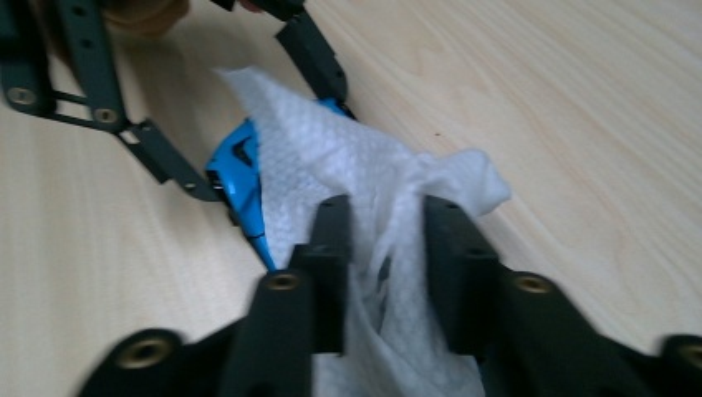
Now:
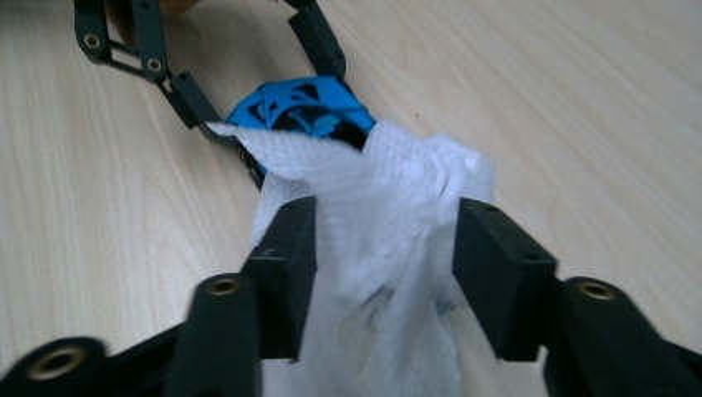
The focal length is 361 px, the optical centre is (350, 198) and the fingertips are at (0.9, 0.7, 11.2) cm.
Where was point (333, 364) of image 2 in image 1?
out of view
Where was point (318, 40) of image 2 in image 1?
[311, 58]
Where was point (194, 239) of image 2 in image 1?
[179, 307]
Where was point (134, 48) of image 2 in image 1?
[85, 97]
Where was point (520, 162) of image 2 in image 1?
[571, 186]
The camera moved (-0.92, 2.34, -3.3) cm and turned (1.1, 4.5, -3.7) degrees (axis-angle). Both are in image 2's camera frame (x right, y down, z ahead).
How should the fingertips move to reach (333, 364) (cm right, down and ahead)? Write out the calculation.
Match in image 1: out of view, so can't triangulate
Depth ≈ 12.8 cm
Right of the camera = (x − centre x) × depth ÷ focal length = (333 − 350) × 12.8 ÷ 361 = -0.6 cm
Down from the camera = (y − centre y) × depth ÷ focal length = (364 − 198) × 12.8 ÷ 361 = 5.9 cm
From the fingertips = (right, down, depth) − fingertips = (-0.6, 5.9, 12.8) − (0.9, 0.7, 11.2) = (-1.5, 5.2, 1.6) cm
Between the fingers? no
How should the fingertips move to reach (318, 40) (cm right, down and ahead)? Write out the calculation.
Match in image 1: (311, 58)
Lens distortion: small
Without the rotation = (311, 58) rotated by (-1.1, -4.5, 3.7) degrees = (291, 61)
Parallax in x = 291 − 318 = -27 px
Pixels from centre = 291 − 350 = -59 px
Depth = (focal length × move right − pixels from centre × move ahead) ÷ parallax = (361 × (-0.92) − (-59) × (-3.3)) ÷ (-27) = (-332.12 − 194.7) ÷ (-27) = -526.82 ÷ (-27) = 19.5 cm
Right of the camera = (x − centre x) × depth ÷ focal length = (318 − 350) × 19.5 ÷ 361 = -1.7 cm
Down from the camera = (y − centre y) × depth ÷ focal length = (40 − 198) × 19.5 ÷ 361 = -8.5 cm
From the fingertips = (right, down, depth) − fingertips = (-1.7, -8.5, 19.5) − (0.9, 0.7, 11.2) = (-2.6, -9.2, 8.3) cm
Between the fingers? no
